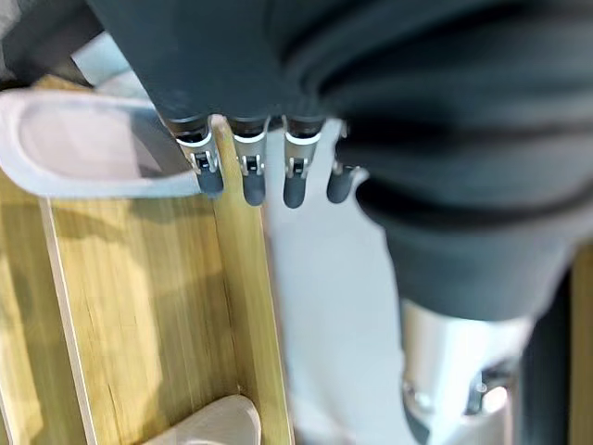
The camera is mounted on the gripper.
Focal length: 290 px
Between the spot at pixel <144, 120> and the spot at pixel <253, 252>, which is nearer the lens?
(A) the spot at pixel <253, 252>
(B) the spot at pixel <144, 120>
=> B
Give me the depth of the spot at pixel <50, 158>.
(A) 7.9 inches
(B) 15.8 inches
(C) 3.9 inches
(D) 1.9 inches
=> A
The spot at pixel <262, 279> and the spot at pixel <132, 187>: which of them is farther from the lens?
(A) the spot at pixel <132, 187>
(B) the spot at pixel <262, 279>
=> B
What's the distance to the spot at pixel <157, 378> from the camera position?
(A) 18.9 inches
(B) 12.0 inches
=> B
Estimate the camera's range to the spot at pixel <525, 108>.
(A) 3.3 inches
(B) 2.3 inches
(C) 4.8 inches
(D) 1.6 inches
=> D
